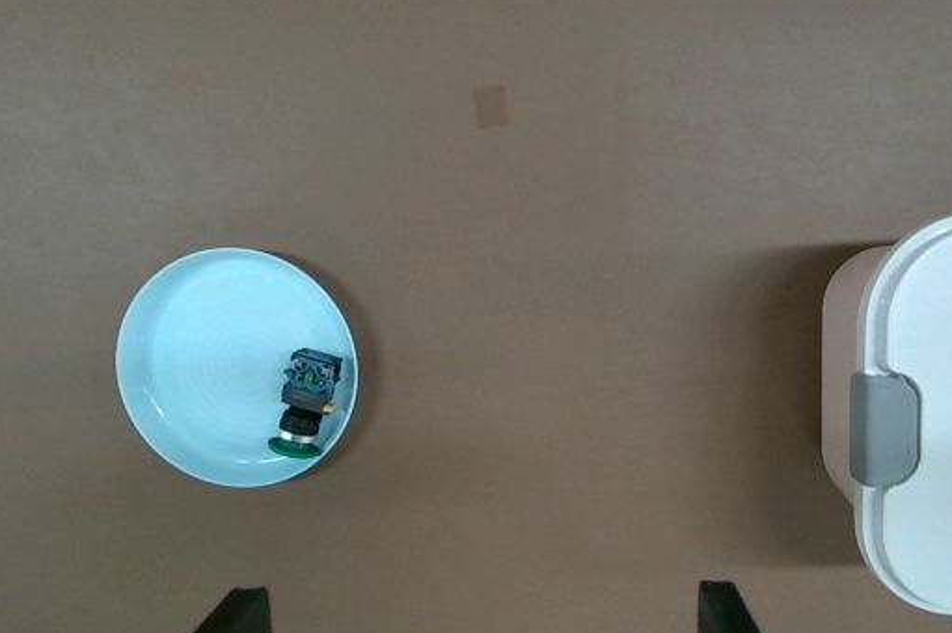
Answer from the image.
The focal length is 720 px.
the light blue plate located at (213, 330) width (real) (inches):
7.2
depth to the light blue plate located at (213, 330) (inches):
22.0
